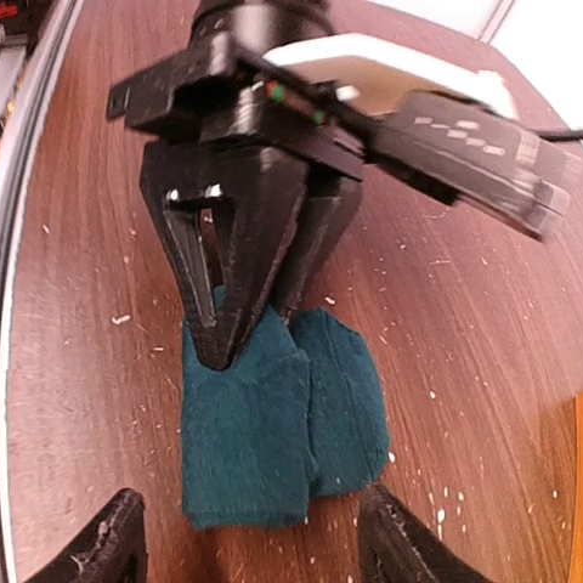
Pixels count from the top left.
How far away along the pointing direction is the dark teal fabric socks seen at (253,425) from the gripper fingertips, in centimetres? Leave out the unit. 4.3
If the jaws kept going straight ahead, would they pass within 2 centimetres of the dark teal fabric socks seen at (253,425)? yes
